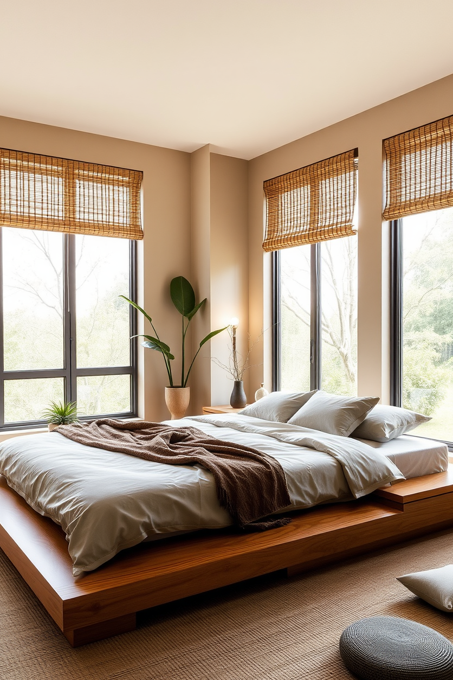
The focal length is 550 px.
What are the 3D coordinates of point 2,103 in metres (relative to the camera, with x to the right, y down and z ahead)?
(-1.88, -1.98, 4.65)

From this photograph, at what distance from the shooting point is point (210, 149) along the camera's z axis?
5726 mm

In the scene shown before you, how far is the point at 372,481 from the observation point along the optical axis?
3.08 meters

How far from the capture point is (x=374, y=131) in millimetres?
4698

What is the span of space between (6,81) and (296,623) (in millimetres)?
4206

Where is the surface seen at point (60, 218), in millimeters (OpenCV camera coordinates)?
(-1585, -1162, 5284)

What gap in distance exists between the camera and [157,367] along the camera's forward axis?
5.82 meters

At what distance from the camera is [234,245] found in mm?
5954

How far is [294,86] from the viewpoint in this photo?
14.3ft

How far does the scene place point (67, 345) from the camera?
5469 mm

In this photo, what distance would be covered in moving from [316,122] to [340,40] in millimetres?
1383

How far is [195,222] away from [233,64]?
2.13m

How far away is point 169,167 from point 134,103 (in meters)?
1.21

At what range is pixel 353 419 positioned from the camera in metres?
3.60

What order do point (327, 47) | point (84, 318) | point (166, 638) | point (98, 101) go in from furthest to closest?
point (84, 318)
point (98, 101)
point (327, 47)
point (166, 638)

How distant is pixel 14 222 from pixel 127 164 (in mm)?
1304

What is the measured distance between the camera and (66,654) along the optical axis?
6.33 ft

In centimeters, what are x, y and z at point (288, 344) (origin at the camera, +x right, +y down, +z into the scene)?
(65, 4, 578)

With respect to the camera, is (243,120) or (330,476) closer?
(330,476)

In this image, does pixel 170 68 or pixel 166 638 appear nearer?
pixel 166 638

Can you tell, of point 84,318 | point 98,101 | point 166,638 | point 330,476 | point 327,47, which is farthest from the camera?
point 84,318

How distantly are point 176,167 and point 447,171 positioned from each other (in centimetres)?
287

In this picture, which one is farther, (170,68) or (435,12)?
(170,68)
